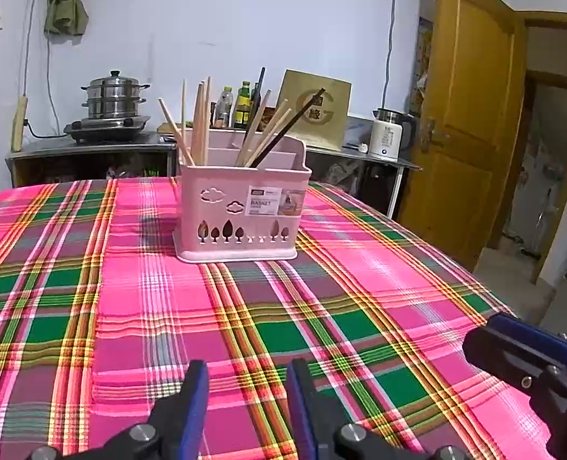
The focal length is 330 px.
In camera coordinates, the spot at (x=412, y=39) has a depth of 1.70 metres.
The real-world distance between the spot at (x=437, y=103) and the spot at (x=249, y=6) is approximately 1.06 metres.
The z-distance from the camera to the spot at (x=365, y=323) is 0.30 metres.
